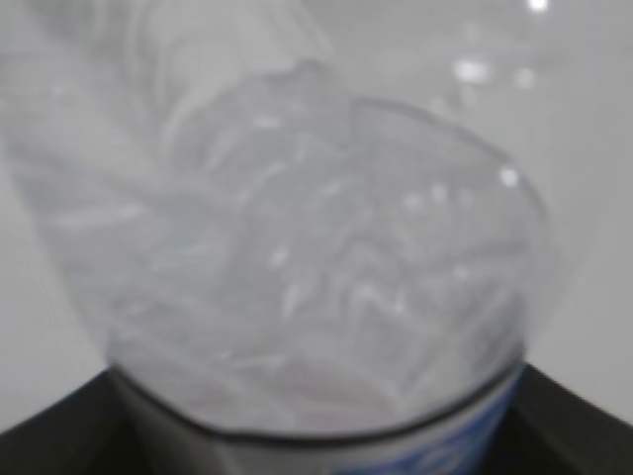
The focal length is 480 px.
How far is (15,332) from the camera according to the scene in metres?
0.285

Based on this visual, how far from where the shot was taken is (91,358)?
0.324 metres

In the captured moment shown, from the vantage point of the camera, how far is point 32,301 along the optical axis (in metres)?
0.305

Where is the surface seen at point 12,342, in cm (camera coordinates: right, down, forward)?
(-17.6, 7.1, 28.1)

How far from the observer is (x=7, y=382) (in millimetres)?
268

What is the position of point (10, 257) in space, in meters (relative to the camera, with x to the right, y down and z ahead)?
(-0.192, 0.024, 0.305)

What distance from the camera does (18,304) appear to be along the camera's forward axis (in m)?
0.295

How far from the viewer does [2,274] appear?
29.5 centimetres

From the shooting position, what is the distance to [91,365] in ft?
1.053

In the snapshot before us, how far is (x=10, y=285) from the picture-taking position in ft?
0.972

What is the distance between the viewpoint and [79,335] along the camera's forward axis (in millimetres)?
323
